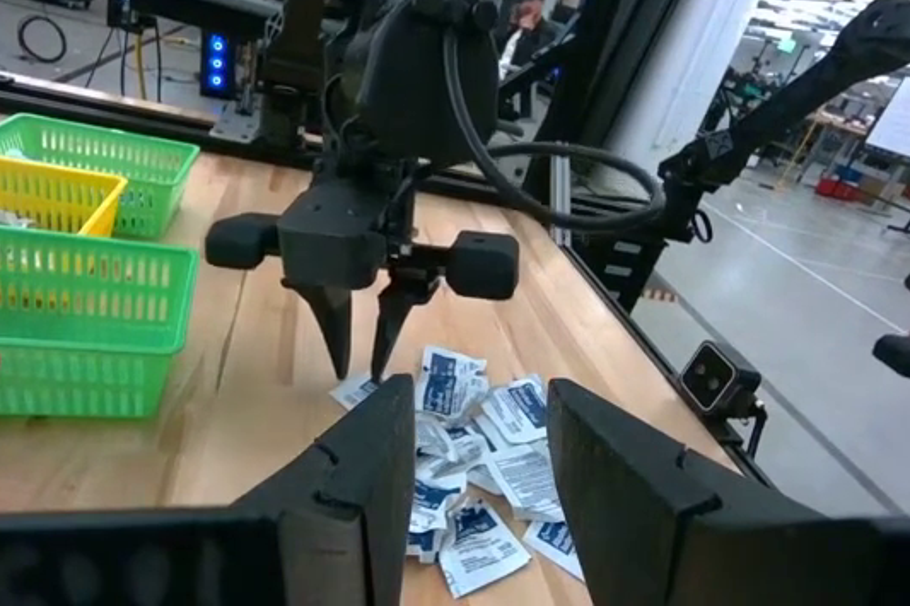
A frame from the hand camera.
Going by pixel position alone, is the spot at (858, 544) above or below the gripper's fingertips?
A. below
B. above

A

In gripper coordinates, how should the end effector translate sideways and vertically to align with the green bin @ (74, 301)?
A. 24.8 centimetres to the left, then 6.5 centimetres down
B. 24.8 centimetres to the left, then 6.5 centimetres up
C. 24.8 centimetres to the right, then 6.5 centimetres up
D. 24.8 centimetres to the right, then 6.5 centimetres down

A

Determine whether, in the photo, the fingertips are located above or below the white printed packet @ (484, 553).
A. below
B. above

B

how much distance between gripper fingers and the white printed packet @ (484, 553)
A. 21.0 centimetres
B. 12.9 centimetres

A

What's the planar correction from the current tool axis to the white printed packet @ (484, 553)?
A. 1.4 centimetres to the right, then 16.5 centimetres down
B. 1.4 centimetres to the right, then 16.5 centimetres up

A

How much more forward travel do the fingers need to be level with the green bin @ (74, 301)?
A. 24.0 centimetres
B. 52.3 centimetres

A

